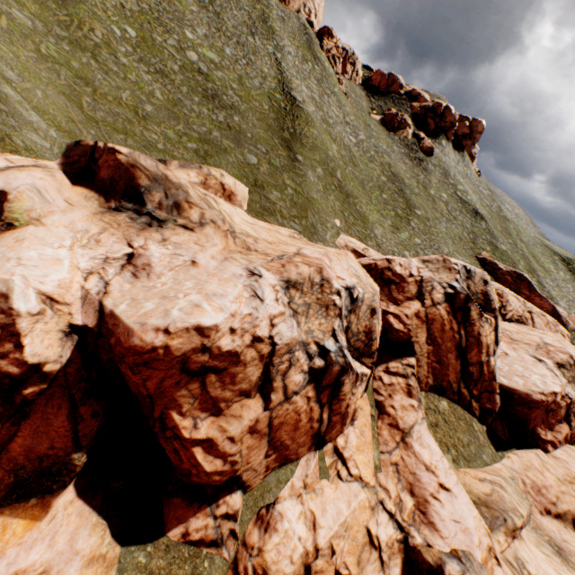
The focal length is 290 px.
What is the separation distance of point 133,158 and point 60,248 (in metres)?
6.97

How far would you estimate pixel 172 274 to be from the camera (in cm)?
1341

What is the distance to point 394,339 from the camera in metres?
21.8

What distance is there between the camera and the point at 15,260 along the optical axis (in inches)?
396

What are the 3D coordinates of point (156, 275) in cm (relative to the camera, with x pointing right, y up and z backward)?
(-602, 56, -1323)

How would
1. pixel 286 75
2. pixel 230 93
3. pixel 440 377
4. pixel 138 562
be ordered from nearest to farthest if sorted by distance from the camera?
1. pixel 138 562
2. pixel 440 377
3. pixel 230 93
4. pixel 286 75

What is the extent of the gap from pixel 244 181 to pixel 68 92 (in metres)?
12.8

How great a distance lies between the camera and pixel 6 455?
9.12 m

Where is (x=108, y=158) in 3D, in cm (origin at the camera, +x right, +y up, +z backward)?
(-970, 698, -1555)

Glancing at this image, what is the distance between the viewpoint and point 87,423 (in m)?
9.88

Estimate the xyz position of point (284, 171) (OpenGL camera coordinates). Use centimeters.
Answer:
(-31, 1160, -2867)

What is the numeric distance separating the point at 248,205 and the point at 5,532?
851 inches

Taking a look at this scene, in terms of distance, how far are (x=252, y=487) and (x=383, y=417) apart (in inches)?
395

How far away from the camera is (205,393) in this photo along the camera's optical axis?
11.0 m

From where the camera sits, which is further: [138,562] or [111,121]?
[111,121]

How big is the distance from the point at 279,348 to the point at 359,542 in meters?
10.5

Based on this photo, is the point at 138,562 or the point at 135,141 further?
the point at 135,141

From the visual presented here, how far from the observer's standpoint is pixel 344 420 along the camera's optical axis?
16.1 m

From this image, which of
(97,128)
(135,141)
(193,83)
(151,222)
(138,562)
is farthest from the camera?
(193,83)

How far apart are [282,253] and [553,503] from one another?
27.3 m

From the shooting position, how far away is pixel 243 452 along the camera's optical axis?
1152 centimetres

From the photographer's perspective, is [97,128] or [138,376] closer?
[138,376]

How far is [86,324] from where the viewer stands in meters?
10.8
